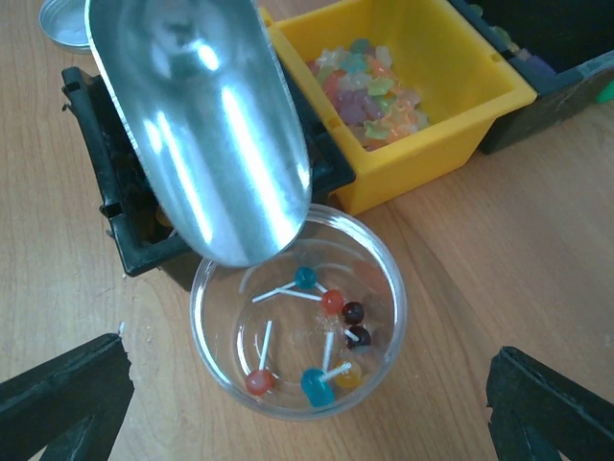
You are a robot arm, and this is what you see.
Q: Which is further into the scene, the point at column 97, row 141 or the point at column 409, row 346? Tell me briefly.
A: It would be the point at column 409, row 346.
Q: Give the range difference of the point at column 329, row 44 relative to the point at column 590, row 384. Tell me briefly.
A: That's about 0.091 m.
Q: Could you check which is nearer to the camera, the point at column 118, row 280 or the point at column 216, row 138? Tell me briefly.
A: Should be the point at column 216, row 138.
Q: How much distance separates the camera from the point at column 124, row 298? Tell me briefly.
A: About 0.242 m from the camera.
